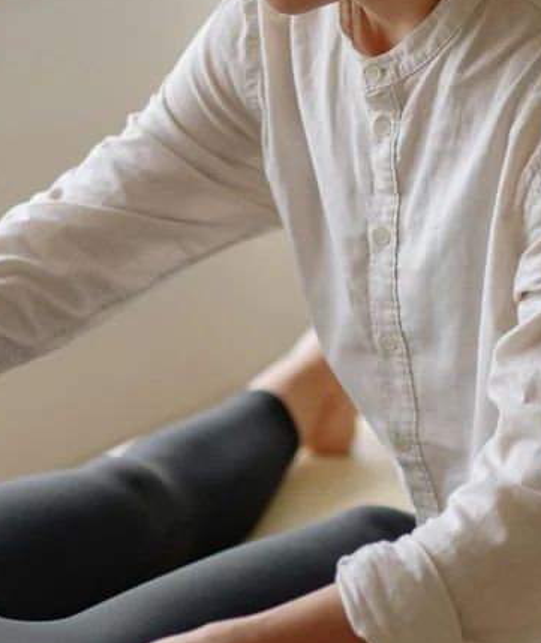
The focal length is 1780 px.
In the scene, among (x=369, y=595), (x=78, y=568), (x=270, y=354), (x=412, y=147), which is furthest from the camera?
(x=270, y=354)

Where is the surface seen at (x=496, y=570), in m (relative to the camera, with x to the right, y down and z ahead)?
(0.14, 0.15, 1.06)

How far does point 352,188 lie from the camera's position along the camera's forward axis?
1.31 m

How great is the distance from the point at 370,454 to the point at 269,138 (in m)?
0.64

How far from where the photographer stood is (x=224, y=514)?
167 cm

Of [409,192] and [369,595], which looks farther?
[409,192]

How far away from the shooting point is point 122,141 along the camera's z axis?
1.47m

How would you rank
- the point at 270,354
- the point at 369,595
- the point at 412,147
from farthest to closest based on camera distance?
1. the point at 270,354
2. the point at 412,147
3. the point at 369,595

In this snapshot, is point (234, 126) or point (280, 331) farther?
point (280, 331)

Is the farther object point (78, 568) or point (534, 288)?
point (78, 568)

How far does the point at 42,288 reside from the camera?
4.63 ft

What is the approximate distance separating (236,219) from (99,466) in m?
0.27

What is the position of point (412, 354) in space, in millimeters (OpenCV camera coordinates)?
(104, 24, 1293)

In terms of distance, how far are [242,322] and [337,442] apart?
3.21ft

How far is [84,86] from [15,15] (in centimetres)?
18

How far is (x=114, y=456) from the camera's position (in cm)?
166

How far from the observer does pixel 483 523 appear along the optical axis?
106 cm

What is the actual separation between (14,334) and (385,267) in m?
0.31

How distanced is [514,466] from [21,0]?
1.39 metres

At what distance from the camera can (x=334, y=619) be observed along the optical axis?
1.07 metres

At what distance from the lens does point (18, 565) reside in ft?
4.79

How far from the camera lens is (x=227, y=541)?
168 centimetres

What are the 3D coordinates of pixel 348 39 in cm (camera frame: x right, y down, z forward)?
(6, -21, 129)
